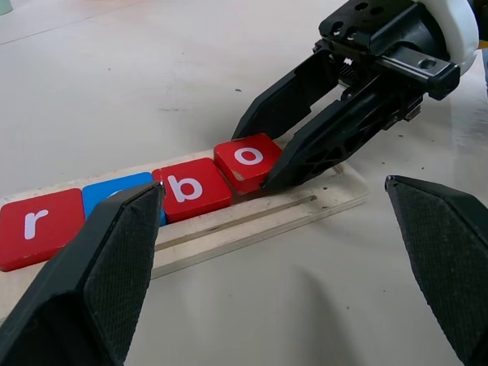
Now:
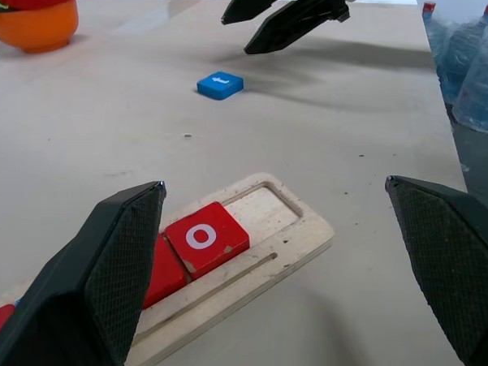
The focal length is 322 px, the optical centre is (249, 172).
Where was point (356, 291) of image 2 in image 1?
[385, 241]
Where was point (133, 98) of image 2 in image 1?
[189, 48]
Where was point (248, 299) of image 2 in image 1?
[286, 228]
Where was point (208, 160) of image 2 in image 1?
hidden
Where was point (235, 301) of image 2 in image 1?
[274, 227]
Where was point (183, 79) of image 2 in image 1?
[237, 40]
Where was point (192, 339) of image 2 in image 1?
[232, 249]
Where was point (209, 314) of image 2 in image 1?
[250, 233]
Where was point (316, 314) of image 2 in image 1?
[346, 251]
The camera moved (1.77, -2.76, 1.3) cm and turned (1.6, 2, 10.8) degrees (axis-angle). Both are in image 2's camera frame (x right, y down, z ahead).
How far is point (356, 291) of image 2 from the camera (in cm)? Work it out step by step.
In image 1: (385, 241)
Lens distortion: small
With the camera's turn undone = (385, 241) rotated by (-1.6, -2, -10.8) degrees = (384, 224)
Shift in y = 224 − 291 = -67 px
Pixels from centre = 224 − 172 = 52 px
Depth = (focal length × move down − pixels from centre × move ahead) ÷ shift = (322 × (-2.76) − 52 × 1.3) ÷ (-67) = (-888.72 − 67.6) ÷ (-67) = -956.32 ÷ (-67) = 14.3 cm
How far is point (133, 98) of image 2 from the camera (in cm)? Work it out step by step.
In image 1: (189, 48)
Lens distortion: small
With the camera's turn undone = (189, 48) rotated by (-1.6, -2, -10.8) degrees = (157, 72)
Shift in y = 72 − 98 = -26 px
Pixels from centre = 72 − 172 = -100 px
Depth = (focal length × move down − pixels from centre × move ahead) ÷ shift = (322 × (-2.76) − (-100) × 1.3) ÷ (-26) = (-888.72 − (-130)) ÷ (-26) = -758.72 ÷ (-26) = 29.2 cm
